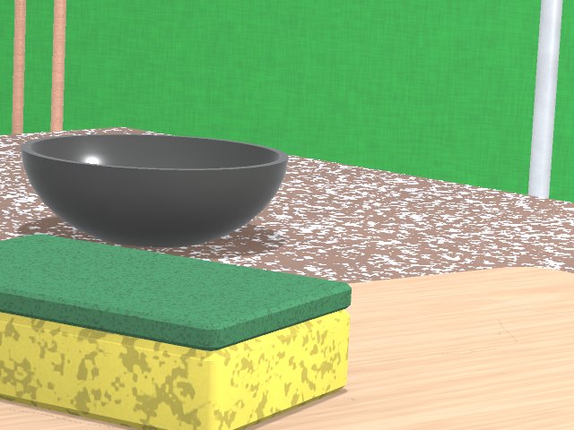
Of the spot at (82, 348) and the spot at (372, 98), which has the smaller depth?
spot at (82, 348)
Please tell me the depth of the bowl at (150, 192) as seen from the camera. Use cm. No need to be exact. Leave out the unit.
62
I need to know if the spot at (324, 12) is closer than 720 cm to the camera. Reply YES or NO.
YES
